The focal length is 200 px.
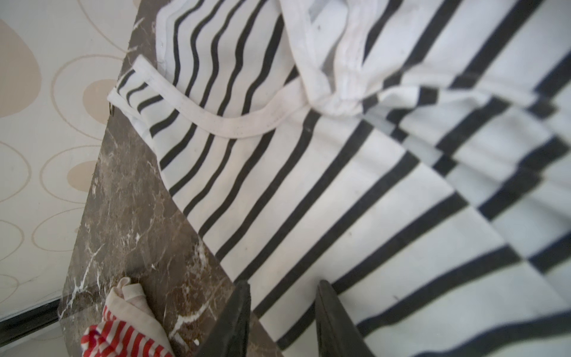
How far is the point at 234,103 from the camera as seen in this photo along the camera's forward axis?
11.7 cm

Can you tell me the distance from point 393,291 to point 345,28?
0.097 metres

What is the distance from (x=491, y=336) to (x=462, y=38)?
89 mm

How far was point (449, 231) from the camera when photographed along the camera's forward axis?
2.64 inches

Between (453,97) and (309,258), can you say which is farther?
(309,258)

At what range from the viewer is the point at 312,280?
0.093 metres

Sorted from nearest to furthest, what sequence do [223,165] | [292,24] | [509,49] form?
1. [509,49]
2. [292,24]
3. [223,165]

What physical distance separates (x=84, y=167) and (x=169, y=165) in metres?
0.232

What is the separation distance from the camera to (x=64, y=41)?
0.188 meters

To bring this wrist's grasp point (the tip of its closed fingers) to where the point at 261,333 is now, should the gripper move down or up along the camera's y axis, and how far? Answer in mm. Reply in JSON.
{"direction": "down", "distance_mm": 37}

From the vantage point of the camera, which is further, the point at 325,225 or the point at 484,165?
the point at 325,225

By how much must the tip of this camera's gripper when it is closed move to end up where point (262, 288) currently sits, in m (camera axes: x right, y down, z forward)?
(-0.010, 0.004, 0.012)

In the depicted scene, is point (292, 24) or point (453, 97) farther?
point (292, 24)

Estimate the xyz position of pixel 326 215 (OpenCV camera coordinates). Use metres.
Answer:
(0.019, 0.015, 0.088)

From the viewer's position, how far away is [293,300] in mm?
98

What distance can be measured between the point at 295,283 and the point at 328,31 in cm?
10.5

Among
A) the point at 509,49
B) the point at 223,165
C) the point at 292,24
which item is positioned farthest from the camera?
the point at 223,165

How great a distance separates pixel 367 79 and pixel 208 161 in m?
0.098

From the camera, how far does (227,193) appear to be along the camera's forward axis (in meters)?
0.119

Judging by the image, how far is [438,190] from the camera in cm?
6.7

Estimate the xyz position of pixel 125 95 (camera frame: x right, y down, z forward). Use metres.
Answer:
(-0.115, -0.057, 0.146)

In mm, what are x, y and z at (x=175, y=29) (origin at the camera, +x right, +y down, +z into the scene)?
(-76, -98, 141)

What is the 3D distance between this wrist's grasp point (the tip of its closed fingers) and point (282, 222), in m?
0.031

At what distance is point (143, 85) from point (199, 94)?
0.050 m

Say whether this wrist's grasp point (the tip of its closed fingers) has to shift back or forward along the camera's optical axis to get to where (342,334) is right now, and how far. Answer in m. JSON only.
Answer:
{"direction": "back", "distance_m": 0.030}

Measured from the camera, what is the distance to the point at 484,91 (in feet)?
0.199

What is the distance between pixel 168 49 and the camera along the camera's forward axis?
0.481ft
